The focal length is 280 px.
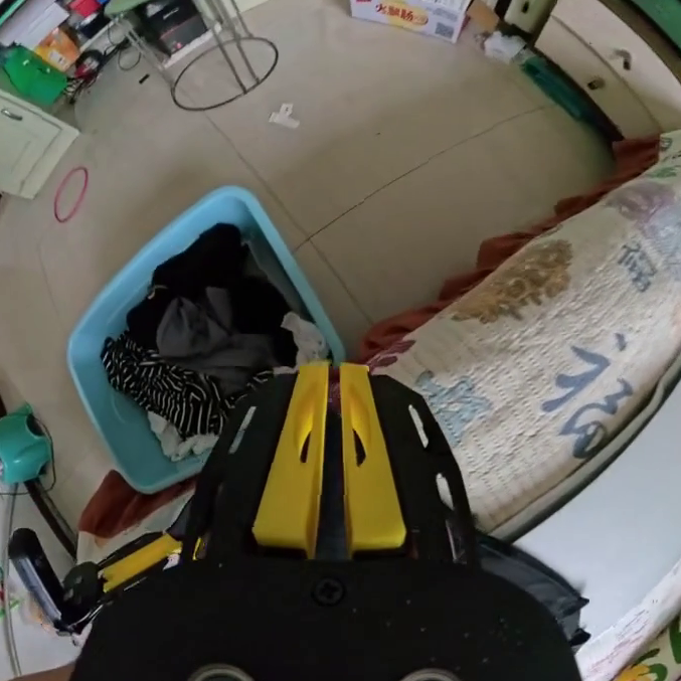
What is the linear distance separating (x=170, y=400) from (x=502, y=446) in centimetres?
52.7

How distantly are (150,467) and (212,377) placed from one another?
23.8 cm

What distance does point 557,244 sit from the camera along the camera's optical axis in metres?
0.216

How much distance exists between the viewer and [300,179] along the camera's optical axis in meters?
0.617

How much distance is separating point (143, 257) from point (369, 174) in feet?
1.649

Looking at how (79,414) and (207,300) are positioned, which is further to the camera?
(79,414)

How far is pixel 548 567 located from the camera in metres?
0.157

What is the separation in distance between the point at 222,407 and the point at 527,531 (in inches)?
17.97

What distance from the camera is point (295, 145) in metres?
0.622

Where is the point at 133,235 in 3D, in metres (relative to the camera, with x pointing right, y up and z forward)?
(-0.598, 0.323, 0.670)

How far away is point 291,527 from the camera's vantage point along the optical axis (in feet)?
0.183

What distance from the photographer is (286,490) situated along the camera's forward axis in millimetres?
65

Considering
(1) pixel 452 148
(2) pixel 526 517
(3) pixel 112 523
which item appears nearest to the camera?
(2) pixel 526 517

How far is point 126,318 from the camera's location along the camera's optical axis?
0.492m

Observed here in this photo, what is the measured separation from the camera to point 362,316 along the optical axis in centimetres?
59.4

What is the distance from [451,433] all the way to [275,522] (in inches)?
6.76

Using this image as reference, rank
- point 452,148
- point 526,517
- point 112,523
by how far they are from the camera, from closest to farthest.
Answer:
point 526,517, point 112,523, point 452,148

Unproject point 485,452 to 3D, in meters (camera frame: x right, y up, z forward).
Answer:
(0.113, -0.083, 0.190)

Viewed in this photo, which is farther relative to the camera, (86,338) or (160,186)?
(160,186)

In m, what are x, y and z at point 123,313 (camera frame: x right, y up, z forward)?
(-0.441, 0.067, 0.476)

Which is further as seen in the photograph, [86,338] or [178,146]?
[178,146]

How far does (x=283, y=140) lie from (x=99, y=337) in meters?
0.639

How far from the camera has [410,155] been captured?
0.590 meters
